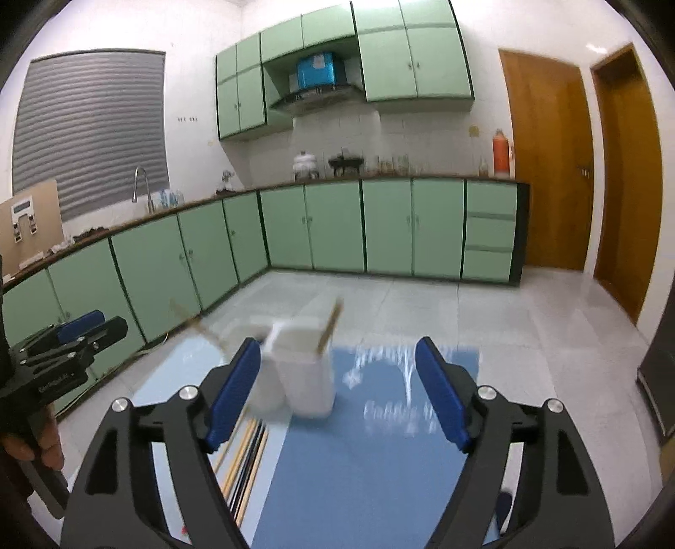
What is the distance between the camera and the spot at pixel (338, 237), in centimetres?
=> It's about 199.2 centimetres away.
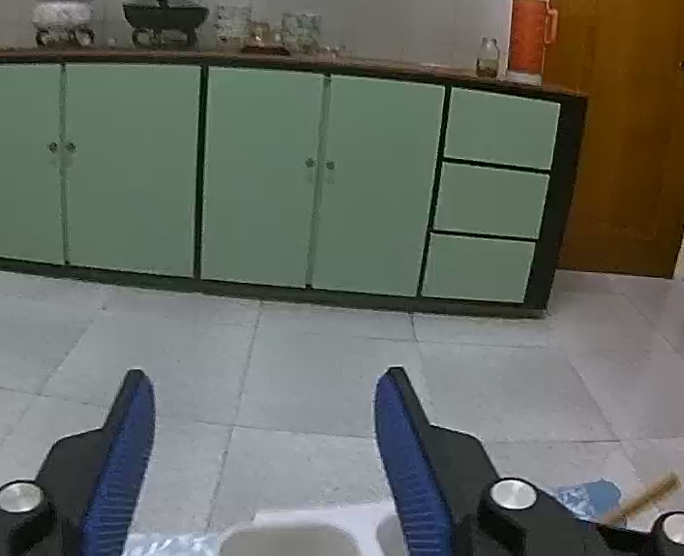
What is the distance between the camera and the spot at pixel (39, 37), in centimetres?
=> It's about 178.4 centimetres away.
